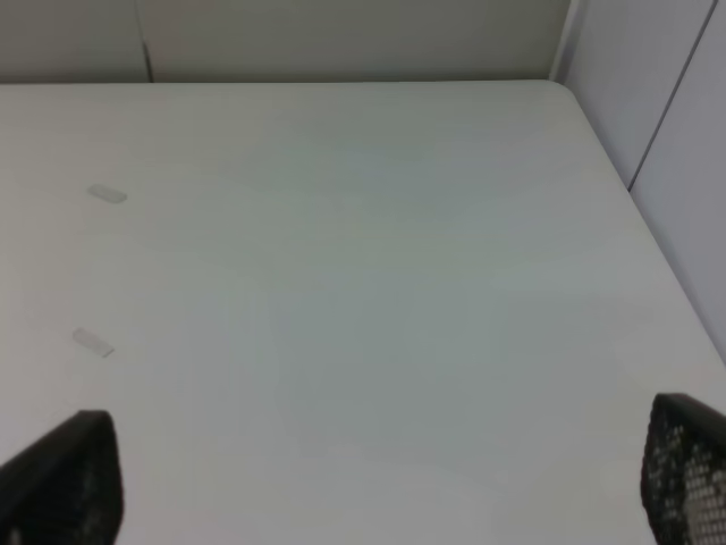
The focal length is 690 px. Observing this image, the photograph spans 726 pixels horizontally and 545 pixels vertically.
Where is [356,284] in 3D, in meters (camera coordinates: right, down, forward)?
(-0.008, 0.009, 0.494)

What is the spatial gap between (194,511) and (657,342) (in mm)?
318

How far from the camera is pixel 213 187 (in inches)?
21.86

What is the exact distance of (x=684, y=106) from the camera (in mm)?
519

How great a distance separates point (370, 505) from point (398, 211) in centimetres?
24.7

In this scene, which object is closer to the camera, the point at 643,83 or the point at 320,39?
the point at 643,83

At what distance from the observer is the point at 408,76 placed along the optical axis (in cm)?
70.0

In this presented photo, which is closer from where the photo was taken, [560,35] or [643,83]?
[643,83]

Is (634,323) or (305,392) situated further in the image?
(634,323)

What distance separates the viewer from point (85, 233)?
0.510 meters

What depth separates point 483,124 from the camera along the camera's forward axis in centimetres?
64.3

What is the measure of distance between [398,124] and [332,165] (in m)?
0.087

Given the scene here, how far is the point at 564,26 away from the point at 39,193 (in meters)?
0.503

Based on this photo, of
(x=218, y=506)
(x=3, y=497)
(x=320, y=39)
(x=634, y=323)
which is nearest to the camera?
(x=3, y=497)

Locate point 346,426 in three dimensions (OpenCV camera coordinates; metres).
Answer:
(-0.013, 0.092, 0.414)

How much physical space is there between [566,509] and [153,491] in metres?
0.226

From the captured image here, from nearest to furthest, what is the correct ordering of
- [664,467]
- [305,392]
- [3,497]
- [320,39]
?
1. [3,497]
2. [664,467]
3. [305,392]
4. [320,39]

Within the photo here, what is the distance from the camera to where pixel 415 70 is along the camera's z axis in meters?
0.697

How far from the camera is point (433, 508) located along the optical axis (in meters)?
0.381

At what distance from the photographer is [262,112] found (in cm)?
63.1

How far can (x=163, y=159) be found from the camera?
1.886ft

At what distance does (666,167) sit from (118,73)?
0.493 m

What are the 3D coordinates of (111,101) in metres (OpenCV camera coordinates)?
(-0.229, -0.153, 0.624)
